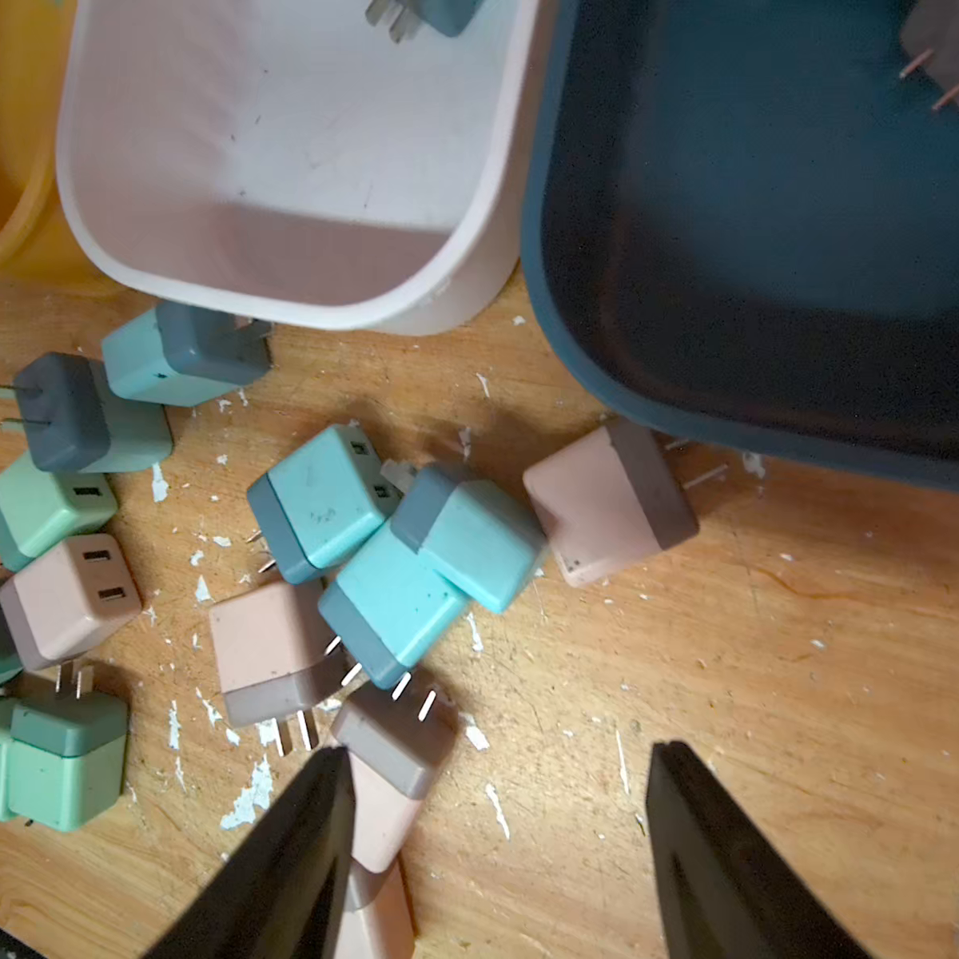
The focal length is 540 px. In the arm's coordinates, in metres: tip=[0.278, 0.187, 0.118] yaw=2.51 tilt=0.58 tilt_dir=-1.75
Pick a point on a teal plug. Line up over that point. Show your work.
Teal plug: pixel (182, 354)
Going straight down, the gripper lands at: (581, 632)
Error right in the image ~ -0.142 m
Error up in the image ~ 0.094 m
Image right, in the arm's axes = (cos(yaw), sin(yaw)) = (cos(2.51), sin(2.51)) = (-0.807, 0.590)
Image up, in the arm's axes = (-sin(yaw), cos(yaw)) = (-0.590, -0.807)
Move = error right * image right + error up * image up = -0.142 * (-0.807, 0.590) + 0.094 * (-0.590, -0.807) = (0.059, -0.160) m
Goal = tip + move = (0.278, 0.187) + (0.059, -0.160) = (0.337, 0.027) m
Distance to move = sqrt(0.059**2 + (-0.160)**2) = 0.171 m
Already lined up (within 0.02 m)? 0.171 >= 0.02, so no
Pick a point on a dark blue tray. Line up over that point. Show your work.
Dark blue tray: pixel (832, 277)
Going straight down, the gripper lands at: (581, 632)
Error right in the image ~ 0.082 m
Error up in the image ~ 0.113 m
Image right, in the arm's axes = (cos(yaw), sin(yaw)) = (cos(2.51), sin(2.51)) = (-0.807, 0.590)
Image up, in the arm's axes = (-sin(yaw), cos(yaw)) = (-0.590, -0.807)
Move = error right * image right + error up * image up = 0.082 * (-0.807, 0.590) + 0.113 * (-0.590, -0.807) = (-0.133, -0.043) m
Goal = tip + move = (0.278, 0.187) + (-0.133, -0.043) = (0.145, 0.144) m
Distance to move = sqrt((-0.133)**2 + (-0.043)**2) = 0.140 m
Already lined up (within 0.02 m)? 0.140 >= 0.02, so no
